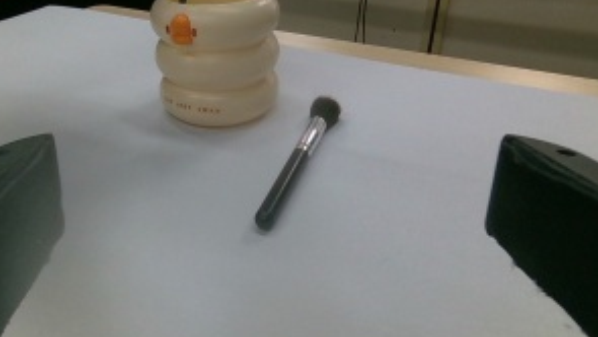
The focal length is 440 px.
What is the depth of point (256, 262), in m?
0.234
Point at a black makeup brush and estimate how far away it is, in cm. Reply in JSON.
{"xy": [296, 159], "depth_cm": 29.9}
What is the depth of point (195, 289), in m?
0.221
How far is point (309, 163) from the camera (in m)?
0.313
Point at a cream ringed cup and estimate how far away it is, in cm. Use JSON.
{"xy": [215, 59], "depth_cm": 32.7}
